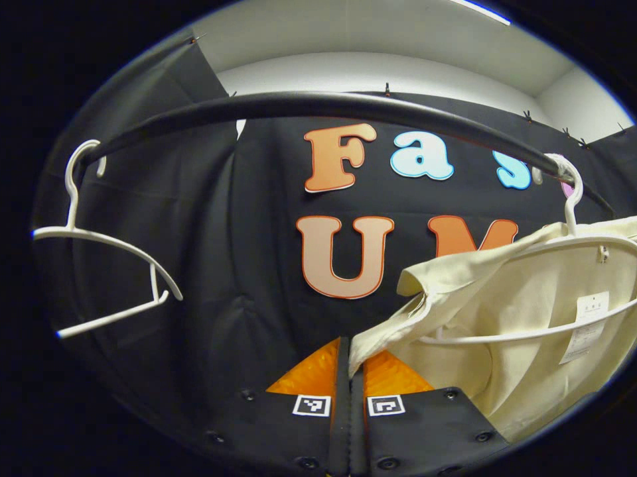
<question>Camera-to-point at (292, 183) range? Use cm. No need to be exact. Digits only.</question>
<answer>76</answer>
<question>How far apart are the point at (195, 254) and the point at (387, 230) in real space, point to point? Use cm. No need to be exact. Digits only.</question>
<answer>61</answer>
<question>How far are the point at (241, 240) and the point at (292, 183) from each other? Use cm. No need to be exact. Digits only.</question>
<answer>30</answer>
<question>Estimate how far from the lens the point at (241, 240) is. Use cm. No need to be exact. Digits only.</question>
<answer>72</answer>
<question>Less than 30 centimetres between the lens and the point at (387, 230)? True or false?</question>
<answer>False.</answer>
